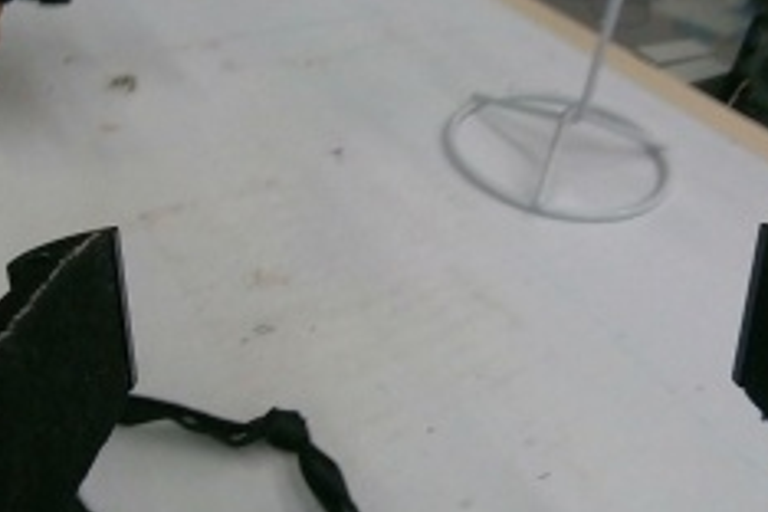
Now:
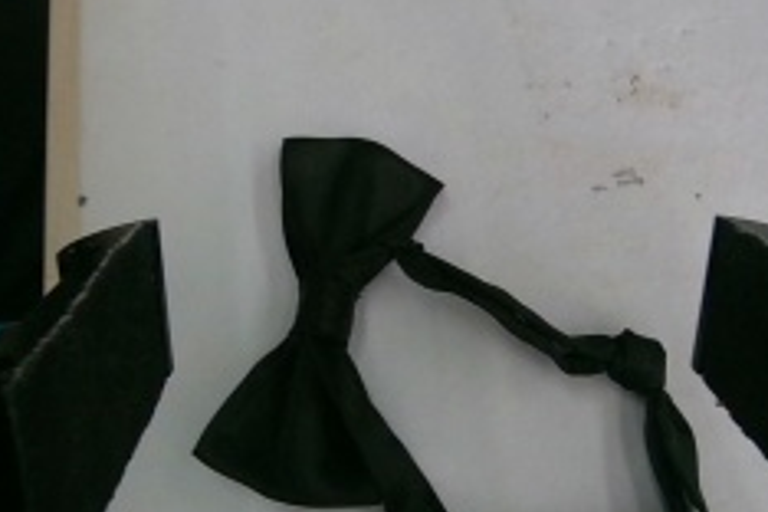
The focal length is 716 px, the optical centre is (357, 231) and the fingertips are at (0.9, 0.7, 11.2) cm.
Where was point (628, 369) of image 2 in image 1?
[275, 432]
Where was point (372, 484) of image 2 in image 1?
out of view
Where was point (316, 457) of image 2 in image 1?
out of view
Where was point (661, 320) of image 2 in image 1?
[303, 404]
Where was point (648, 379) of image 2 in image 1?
[292, 435]
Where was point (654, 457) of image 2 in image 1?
[313, 487]
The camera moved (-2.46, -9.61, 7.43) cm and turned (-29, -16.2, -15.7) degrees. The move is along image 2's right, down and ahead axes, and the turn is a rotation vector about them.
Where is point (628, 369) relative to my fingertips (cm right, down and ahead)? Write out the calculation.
Same point in image 1: (275, 432)
Lens distortion: small
With the camera's turn undone = (275, 432) rotated by (29, 16.2, 15.7) degrees = (480, 62)
Parallax in y = 62 − 369 = -307 px
Pixels from centre = 62 − 231 = -169 px
Depth = (focal length × move down − pixels from centre × move ahead) / parallax = (716 × (-9.61) − (-169) × 7.43) / (-307) = (-6880.76 − (-1255.67)) / (-307) = -5625.09 / (-307) = 18.3 cm
Right of the camera = (x − centre x) × depth / focal length = (628 − 357) × 18.3 / 716 = 6.9 cm
Down from the camera = (y − centre y) × depth / focal length = (369 − 231) × 18.3 / 716 = 3.5 cm
From the fingertips = (right, down, depth) − fingertips = (6.9, 3.5, 18.3) − (0.9, 0.7, 11.2) = (6.0, 2.8, 7.1) cm
Is that point where the fingertips would close? no
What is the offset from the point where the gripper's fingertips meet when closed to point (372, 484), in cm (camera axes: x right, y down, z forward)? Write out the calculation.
Same point in image 1: out of view, so can't triangulate
Estimated depth ≈ 17.3 cm
Right of the camera = (x − centre x) × depth / focal length = (372 − 357) × 17.3 / 716 = 0.4 cm
Down from the camera = (y − centre y) × depth / focal length = (484 − 231) × 17.3 / 716 = 6.1 cm
From the fingertips = (right, down, depth) − fingertips = (0.4, 6.1, 17.3) − (0.9, 0.7, 11.2) = (-0.5, 5.4, 6.1) cm
Is that point where the fingertips would close? no
